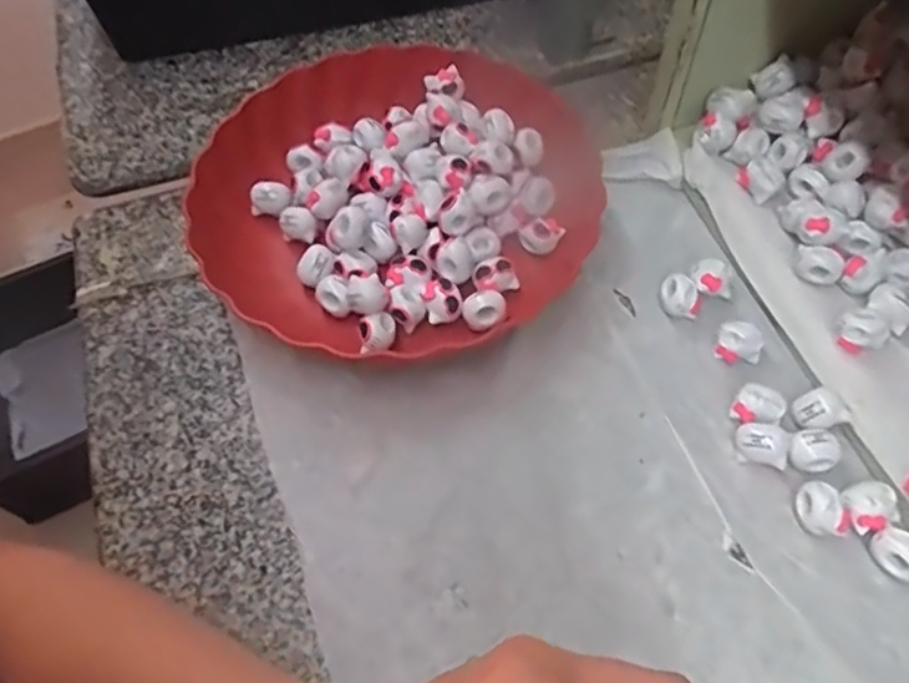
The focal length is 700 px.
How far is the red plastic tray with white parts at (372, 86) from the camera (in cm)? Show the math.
Opposite edges: (185, 202), (605, 202)
Real span ≈ 27.3 cm
Span in pixels = 605 - 185 = 420 px
Depth = focal length · real span / span in pixels = 700 · 27.3 / 420 = 45.5 cm
